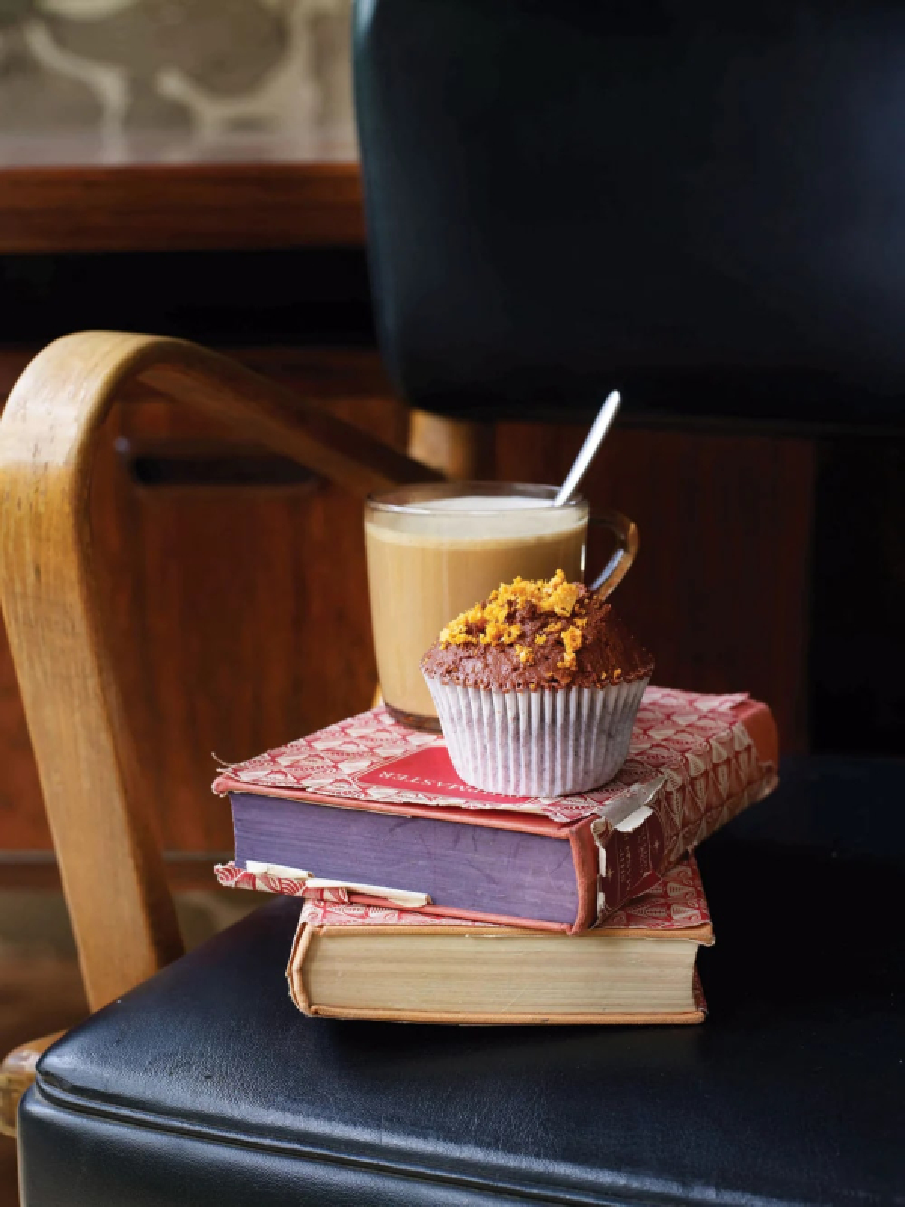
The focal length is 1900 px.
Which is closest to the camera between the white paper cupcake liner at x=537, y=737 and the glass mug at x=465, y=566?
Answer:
white paper cupcake liner
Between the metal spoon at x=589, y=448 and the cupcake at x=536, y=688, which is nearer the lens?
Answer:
cupcake
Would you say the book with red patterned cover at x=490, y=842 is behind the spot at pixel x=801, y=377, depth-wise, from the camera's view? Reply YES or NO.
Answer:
NO.
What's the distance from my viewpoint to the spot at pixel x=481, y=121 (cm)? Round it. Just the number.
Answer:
84
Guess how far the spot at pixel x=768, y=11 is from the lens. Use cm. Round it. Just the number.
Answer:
79
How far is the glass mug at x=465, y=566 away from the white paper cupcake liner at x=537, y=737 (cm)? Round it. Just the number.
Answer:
12
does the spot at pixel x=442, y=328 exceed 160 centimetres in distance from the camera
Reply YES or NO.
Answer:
NO.
